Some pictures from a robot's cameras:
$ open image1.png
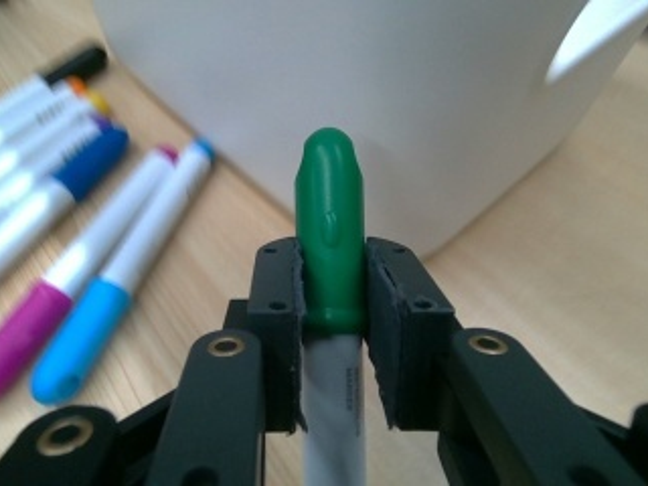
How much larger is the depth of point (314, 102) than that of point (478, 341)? 6.7 cm
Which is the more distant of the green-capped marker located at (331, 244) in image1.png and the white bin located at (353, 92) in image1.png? The white bin
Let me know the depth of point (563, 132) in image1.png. 21.4 cm
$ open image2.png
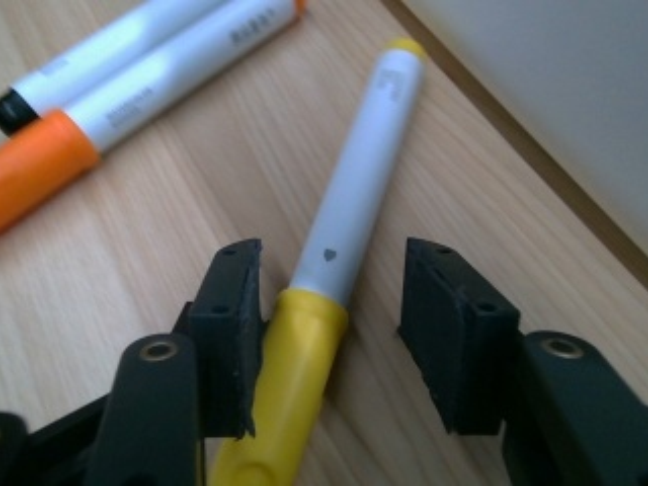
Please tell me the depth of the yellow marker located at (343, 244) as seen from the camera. 11.0 cm
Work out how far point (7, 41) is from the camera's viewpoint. 14.1 cm
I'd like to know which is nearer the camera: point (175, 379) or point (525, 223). Point (175, 379)
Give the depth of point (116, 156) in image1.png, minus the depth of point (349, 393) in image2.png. 11.4 cm
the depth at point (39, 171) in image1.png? 20.2 cm
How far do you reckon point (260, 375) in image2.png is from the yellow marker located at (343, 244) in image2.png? 4.1 cm
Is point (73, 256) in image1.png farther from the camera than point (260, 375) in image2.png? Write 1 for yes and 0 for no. 1
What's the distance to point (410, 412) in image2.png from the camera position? 10.4 cm
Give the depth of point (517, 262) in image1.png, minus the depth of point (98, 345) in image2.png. 9.6 cm
